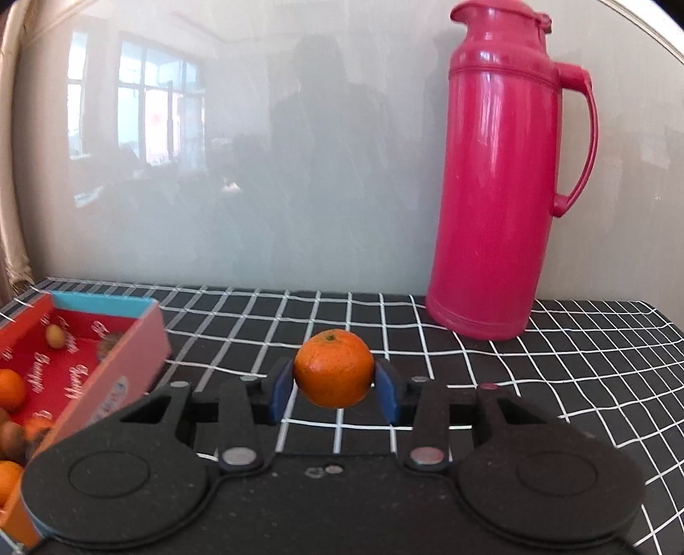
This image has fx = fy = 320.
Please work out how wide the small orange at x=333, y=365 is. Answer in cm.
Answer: approximately 3.1 cm
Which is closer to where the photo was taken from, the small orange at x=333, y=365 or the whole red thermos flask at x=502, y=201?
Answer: the small orange
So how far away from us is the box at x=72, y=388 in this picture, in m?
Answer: approximately 0.207 m
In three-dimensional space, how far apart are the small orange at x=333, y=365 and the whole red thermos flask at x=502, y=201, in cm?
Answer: approximately 24.5 cm
